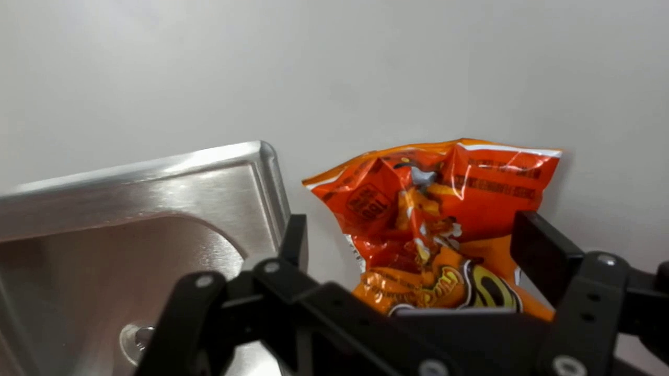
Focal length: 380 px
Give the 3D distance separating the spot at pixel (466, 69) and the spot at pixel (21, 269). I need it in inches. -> about 18.8 inches
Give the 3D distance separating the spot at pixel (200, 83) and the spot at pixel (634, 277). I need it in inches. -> about 7.8 inches
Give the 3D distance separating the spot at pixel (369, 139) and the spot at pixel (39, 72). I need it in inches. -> about 7.4 inches
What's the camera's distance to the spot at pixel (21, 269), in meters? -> about 0.404 meters
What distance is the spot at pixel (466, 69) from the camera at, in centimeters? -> about 17.9 centimeters
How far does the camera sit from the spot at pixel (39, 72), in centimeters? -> about 21.2 centimeters
